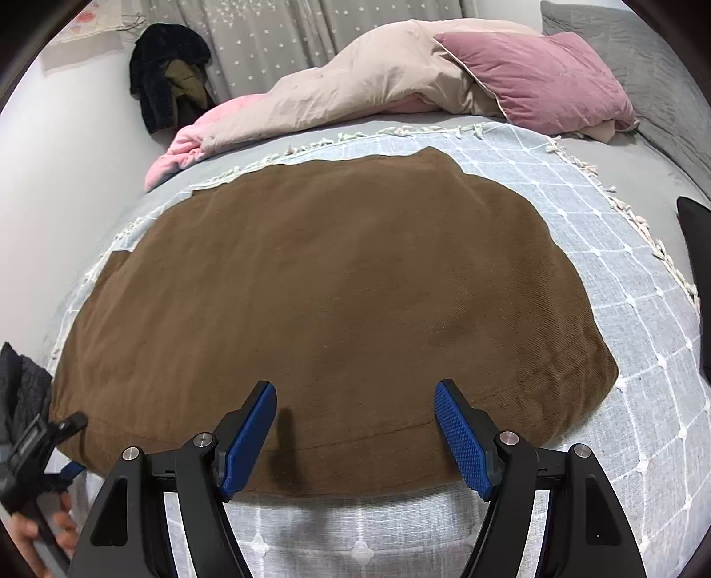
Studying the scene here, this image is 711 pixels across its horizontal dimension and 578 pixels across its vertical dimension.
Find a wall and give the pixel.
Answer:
(66,155)

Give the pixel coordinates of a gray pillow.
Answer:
[644, 58]

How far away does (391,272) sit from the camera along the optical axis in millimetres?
175

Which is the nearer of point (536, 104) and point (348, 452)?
point (348, 452)

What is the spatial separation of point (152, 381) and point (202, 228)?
17.7 centimetres

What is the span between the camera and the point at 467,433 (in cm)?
7.6

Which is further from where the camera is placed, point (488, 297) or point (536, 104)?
point (536, 104)

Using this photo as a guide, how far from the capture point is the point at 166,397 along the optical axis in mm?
144

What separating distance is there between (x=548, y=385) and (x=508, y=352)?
29 mm

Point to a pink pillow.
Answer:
[541, 75]

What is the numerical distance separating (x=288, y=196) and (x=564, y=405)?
0.927 feet

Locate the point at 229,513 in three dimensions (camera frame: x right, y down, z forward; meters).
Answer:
(-0.090, 0.146, 0.131)

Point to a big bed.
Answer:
[622,177]

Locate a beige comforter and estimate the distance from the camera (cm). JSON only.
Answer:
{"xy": [378, 84], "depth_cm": 50.6}

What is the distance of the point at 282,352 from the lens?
0.15 m

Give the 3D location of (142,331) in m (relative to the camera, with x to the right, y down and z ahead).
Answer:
(-0.193, 0.025, 0.185)

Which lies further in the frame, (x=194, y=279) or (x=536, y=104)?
(x=536, y=104)

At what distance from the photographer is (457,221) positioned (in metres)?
0.19

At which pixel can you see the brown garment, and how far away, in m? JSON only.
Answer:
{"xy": [333, 289], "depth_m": 0.174}

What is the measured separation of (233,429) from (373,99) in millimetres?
716

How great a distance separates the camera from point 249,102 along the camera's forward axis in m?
0.95

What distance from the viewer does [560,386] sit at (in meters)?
0.11

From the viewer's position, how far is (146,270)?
0.24 metres
